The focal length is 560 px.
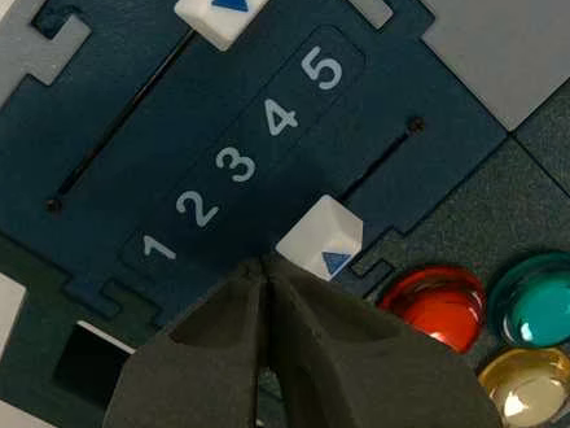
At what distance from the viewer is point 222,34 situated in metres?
0.10

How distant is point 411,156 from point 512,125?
27 millimetres

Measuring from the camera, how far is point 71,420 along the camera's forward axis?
6.44 inches

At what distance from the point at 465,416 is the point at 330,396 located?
0.74 inches

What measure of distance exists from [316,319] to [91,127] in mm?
67

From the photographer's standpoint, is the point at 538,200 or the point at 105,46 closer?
the point at 105,46

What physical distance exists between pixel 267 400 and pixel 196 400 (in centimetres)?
10.5

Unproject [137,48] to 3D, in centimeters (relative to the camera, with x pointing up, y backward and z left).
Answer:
(3.6, -11.8, 3.2)

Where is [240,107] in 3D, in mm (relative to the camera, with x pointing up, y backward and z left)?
(25, -129, 11)

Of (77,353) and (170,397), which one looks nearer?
(170,397)

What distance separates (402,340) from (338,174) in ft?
0.20

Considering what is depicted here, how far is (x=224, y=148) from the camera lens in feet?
0.44

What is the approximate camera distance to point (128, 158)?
12.9 cm

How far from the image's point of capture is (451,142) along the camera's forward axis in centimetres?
14.5

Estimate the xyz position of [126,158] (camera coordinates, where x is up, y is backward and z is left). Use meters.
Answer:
(0.013, -0.129, 0.037)

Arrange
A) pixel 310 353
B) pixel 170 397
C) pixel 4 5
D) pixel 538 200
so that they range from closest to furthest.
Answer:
pixel 170 397 → pixel 310 353 → pixel 538 200 → pixel 4 5

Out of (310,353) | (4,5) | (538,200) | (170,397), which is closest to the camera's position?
(170,397)

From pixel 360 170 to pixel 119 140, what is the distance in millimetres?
60

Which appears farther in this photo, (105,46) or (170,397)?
(105,46)

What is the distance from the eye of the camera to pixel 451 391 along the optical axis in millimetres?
77

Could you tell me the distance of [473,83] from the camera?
13.9 cm

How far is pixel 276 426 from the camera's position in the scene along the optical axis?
0.18 meters

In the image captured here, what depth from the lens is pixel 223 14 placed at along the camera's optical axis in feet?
0.34
